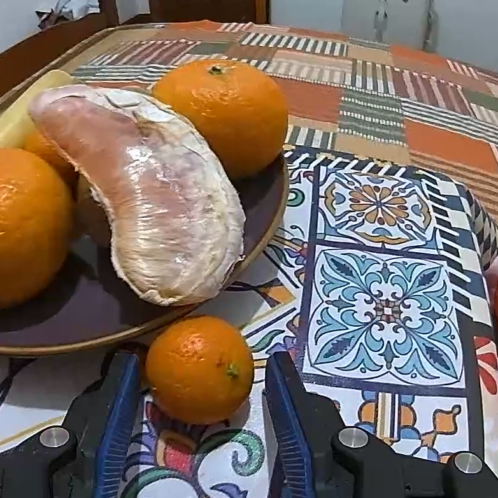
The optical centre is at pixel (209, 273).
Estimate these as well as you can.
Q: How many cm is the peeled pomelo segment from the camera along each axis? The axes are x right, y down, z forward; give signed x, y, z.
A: (-1.6, -2.0, 12.2)
